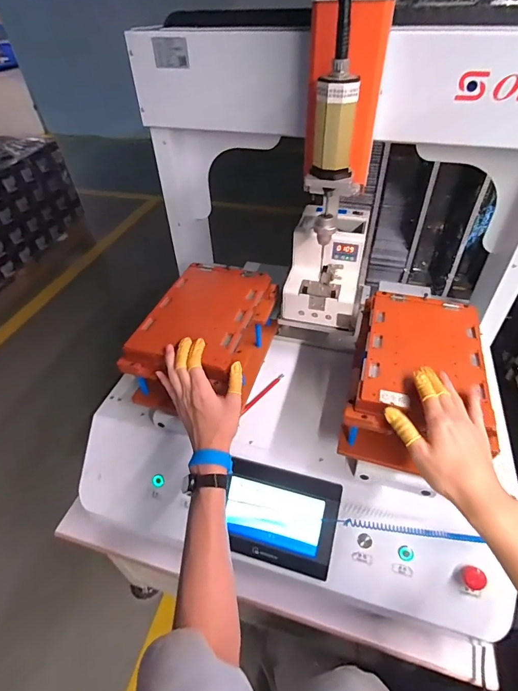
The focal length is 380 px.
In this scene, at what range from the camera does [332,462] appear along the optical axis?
614 mm

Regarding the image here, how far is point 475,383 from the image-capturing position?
50.5 cm

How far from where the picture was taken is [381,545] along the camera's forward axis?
1.892 feet

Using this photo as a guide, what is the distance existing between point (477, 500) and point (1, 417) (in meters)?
2.128

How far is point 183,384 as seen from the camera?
1.747ft

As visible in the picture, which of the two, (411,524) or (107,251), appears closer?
(411,524)

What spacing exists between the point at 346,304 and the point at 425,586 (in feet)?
1.451

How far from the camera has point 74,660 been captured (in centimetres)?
119.8

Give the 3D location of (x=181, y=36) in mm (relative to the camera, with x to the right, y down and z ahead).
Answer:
(-117, -467, 557)

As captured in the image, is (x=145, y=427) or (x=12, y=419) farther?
(x=12, y=419)

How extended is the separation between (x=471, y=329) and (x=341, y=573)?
0.423m

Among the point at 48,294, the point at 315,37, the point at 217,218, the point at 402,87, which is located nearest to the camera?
the point at 315,37

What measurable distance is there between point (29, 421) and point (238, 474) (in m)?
1.823

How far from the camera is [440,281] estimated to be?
1.458 metres

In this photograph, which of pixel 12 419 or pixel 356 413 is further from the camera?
pixel 12 419

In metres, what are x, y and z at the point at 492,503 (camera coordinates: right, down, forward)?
(0.230, 0.155, 0.375)

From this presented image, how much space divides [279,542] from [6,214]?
1.929 m

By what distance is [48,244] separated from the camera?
2.024 meters

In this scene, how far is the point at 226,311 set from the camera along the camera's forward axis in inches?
24.87

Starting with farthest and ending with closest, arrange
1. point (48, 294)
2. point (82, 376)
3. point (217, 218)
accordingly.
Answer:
point (82, 376) → point (48, 294) → point (217, 218)

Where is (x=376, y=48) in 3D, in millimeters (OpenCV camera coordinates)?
(141, -357, 442)

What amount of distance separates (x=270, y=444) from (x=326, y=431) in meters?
0.101

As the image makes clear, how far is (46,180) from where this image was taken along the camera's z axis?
1920 millimetres
